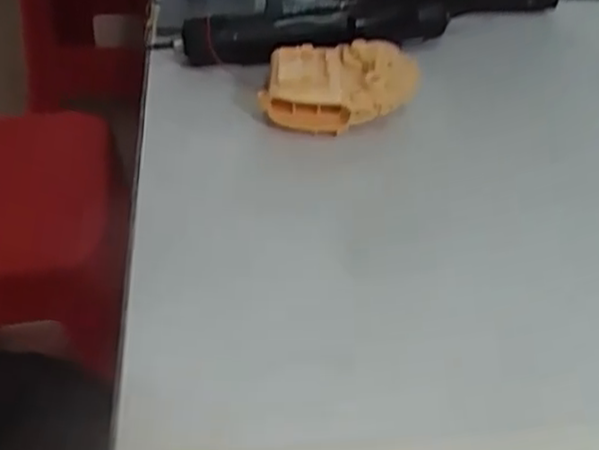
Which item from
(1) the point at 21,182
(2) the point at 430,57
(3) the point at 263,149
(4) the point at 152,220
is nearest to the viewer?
(3) the point at 263,149

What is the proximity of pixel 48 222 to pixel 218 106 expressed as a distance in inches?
18.99

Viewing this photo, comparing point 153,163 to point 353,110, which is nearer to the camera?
point 353,110

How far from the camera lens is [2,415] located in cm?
58.0

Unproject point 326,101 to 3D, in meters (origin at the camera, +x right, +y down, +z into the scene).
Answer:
(0.018, -0.080, 0.459)

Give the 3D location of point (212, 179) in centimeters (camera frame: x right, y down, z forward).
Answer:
(-6.9, -3.7, 57.2)

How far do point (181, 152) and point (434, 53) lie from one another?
21.6 centimetres

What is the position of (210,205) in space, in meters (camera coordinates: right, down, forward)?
(-0.075, -0.017, 0.602)

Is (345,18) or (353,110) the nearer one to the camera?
(353,110)

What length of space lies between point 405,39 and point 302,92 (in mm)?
122

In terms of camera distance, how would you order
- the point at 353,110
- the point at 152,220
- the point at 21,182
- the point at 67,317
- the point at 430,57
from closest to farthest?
the point at 353,110 → the point at 430,57 → the point at 152,220 → the point at 67,317 → the point at 21,182

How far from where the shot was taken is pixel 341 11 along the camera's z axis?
0.520m

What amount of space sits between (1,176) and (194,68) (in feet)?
1.535

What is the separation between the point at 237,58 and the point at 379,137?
0.125 m

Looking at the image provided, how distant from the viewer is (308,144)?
0.487 m

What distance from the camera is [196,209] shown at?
61.5 centimetres

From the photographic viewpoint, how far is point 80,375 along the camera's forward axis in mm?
597

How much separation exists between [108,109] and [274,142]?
0.745 meters

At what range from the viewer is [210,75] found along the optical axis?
50.4cm

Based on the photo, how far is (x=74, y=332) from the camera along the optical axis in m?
0.810

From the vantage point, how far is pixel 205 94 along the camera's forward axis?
509 millimetres

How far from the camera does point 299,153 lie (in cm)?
50.2

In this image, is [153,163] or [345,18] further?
[153,163]
